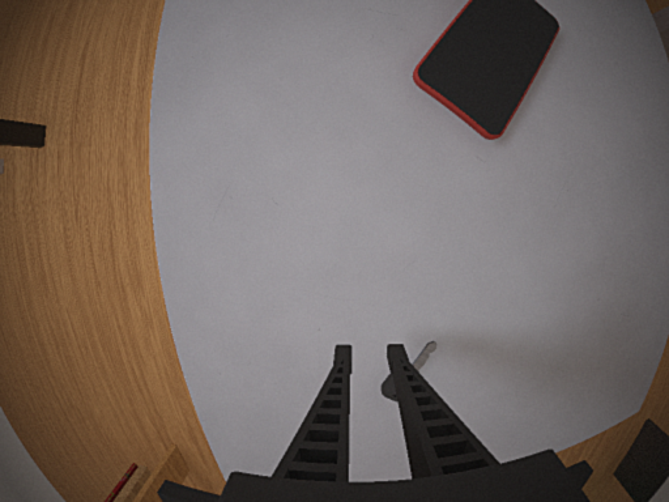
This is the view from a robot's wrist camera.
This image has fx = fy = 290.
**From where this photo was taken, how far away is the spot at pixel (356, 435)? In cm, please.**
I'd say 20.7 cm.

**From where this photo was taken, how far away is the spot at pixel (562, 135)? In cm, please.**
I'd say 15.7 cm.

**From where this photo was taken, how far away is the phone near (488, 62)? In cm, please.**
I'd say 14.5 cm.

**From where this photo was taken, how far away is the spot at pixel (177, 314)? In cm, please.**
I'd say 19.6 cm.

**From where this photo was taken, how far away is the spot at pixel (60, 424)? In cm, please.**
I'd say 126.1 cm.

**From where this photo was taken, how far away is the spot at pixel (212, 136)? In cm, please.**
I'd say 17.2 cm.

